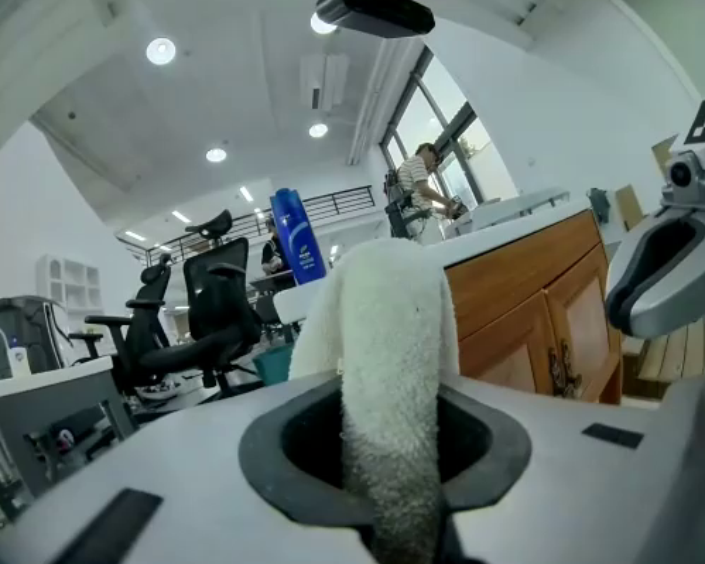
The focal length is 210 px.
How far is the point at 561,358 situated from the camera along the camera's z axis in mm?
216

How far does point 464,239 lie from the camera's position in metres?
0.21

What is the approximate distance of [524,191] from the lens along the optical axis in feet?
7.29

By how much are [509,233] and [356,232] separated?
6.63m

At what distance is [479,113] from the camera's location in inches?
91.57

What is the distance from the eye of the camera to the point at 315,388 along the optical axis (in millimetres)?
91

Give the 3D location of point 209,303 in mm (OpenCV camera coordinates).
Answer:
(-916, 145, 1268)

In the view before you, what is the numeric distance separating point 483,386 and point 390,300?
2.19 inches

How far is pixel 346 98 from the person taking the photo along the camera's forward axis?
439.9 centimetres

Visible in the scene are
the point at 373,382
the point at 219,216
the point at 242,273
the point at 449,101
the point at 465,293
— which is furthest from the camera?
the point at 449,101

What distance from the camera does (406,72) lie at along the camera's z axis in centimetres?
341.8

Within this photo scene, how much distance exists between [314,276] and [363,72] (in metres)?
5.86

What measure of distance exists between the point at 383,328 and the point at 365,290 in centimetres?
2.0

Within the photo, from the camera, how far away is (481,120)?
93.03 inches

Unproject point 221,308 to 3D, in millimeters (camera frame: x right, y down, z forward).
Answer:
(-814, 173, 1243)

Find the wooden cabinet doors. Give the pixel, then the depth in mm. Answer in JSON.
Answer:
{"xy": [548, 317], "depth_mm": 218}

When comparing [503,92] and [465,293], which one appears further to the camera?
[503,92]

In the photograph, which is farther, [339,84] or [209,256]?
[339,84]
